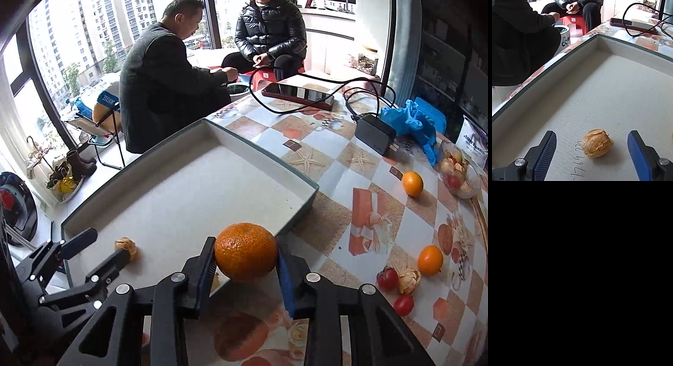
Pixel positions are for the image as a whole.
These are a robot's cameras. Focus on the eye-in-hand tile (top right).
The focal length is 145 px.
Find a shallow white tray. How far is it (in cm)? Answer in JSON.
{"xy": [644, 54], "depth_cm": 24.9}
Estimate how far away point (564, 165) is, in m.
0.13
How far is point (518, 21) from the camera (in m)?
0.56
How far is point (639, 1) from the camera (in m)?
1.07
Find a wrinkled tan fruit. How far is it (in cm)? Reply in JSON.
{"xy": [597, 143], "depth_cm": 12.7}
